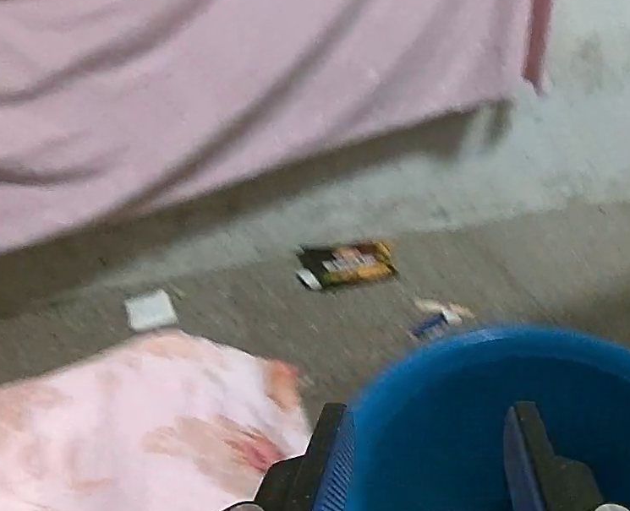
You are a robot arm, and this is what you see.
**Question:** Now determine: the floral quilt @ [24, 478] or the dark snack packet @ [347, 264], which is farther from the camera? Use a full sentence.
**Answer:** Checking the floral quilt @ [24, 478] against the dark snack packet @ [347, 264], the farther from the camera turns out to be the dark snack packet.

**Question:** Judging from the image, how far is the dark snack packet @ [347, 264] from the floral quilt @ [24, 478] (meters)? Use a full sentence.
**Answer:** From the dark snack packet @ [347, 264] to the floral quilt @ [24, 478] it is 1.016 m.

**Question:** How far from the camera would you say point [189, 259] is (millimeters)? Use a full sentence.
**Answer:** In this image, the depth of point [189, 259] is roughly 1146 mm.

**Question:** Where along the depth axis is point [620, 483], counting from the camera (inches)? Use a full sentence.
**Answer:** The camera is separated from point [620, 483] by 12.5 in.

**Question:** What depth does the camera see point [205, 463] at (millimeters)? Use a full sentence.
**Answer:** Along the camera's viewing axis, point [205, 463] is 225 mm out.

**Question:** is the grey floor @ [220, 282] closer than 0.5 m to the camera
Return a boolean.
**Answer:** False

